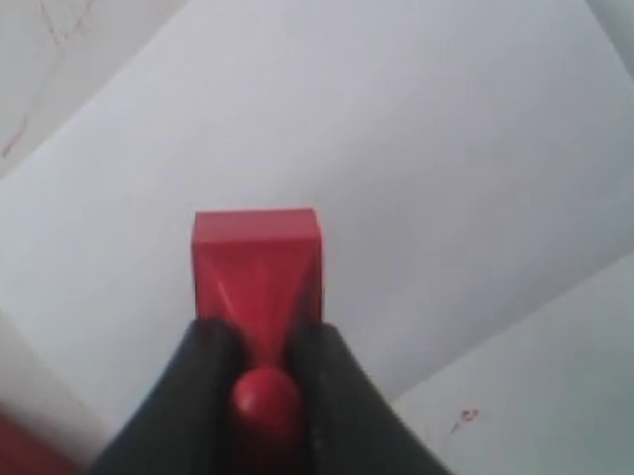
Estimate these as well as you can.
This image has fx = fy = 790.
Prompt: Camera distance of the white paper near (389, 115)? Tell me briefly.
Response: Roughly 17.3 cm.

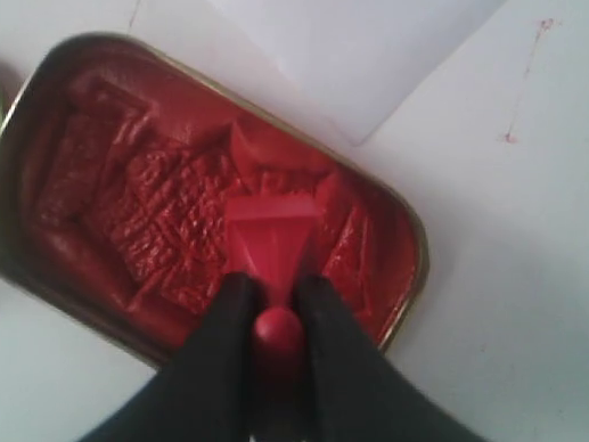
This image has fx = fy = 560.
Prompt: Camera distance of the red-rimmed tin near (411, 242)? Tell me briefly.
Response: Roughly 18.6 cm.

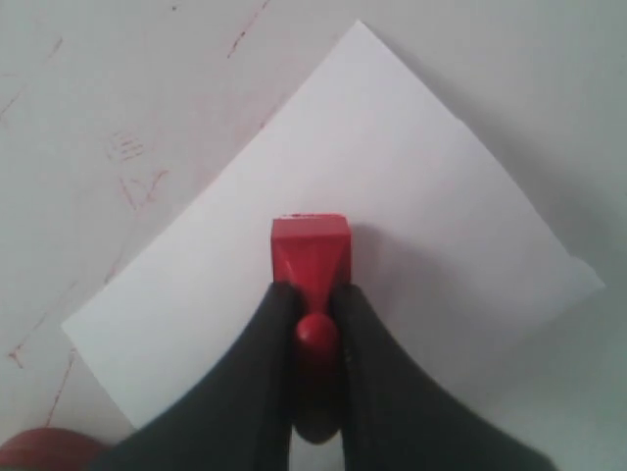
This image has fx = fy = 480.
Prompt: Camera distance of the thin square white paper near (402, 187)? Tell me briefly.
Response: Roughly 16.2 cm.

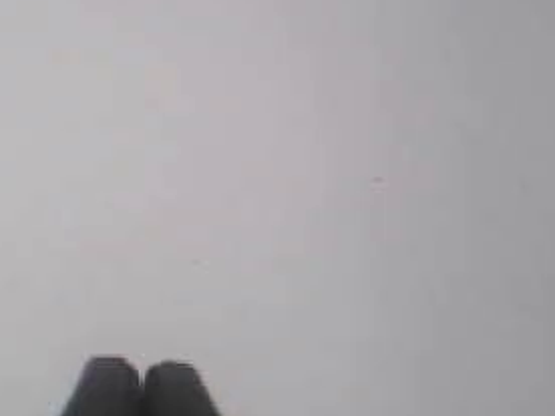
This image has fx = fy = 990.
Prompt: Camera distance of the spot at pixel (483, 304)? Tell me briefly.
Response: Roughly 37.5 cm.

